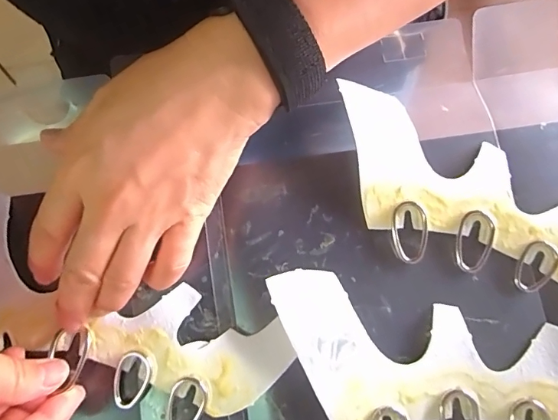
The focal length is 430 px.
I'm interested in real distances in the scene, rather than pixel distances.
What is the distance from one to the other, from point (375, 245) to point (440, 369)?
70 millimetres

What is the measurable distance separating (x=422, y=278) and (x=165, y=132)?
158 mm

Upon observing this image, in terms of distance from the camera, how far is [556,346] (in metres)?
0.233

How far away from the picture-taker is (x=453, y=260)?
0.797 ft

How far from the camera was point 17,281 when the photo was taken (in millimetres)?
240

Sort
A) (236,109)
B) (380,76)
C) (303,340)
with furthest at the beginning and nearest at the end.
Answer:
(380,76) > (303,340) > (236,109)

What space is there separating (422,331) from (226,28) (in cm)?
18.3

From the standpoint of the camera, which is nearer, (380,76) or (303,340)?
(303,340)

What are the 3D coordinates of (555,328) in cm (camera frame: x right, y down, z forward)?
(14.6, 6.1, 23.6)

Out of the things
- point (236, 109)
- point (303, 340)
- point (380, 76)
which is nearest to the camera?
point (236, 109)

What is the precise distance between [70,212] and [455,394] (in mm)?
210

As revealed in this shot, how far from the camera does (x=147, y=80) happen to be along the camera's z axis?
179 millimetres

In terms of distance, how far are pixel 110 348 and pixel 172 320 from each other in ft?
0.121

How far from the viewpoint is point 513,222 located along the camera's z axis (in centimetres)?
23.9

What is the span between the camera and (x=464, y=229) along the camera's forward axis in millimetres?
241

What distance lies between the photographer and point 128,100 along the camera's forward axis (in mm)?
180

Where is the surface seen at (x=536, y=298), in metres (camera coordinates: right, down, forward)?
(0.140, 0.047, 0.239)

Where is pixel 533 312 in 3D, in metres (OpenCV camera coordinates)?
(0.137, 0.054, 0.239)

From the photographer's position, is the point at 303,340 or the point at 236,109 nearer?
the point at 236,109

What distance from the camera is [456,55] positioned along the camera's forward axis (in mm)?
264

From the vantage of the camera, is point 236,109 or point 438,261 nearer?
point 236,109

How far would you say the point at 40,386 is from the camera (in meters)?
0.220

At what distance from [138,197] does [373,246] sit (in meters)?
0.129
